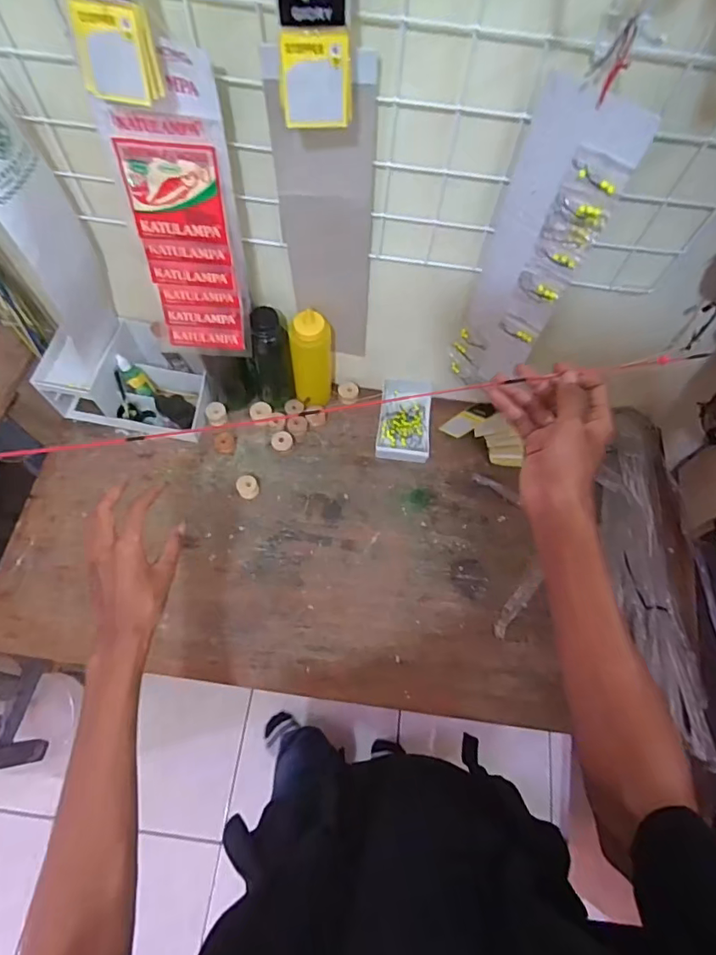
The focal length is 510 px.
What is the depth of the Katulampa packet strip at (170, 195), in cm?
56.7
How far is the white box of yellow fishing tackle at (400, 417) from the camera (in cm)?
83.5
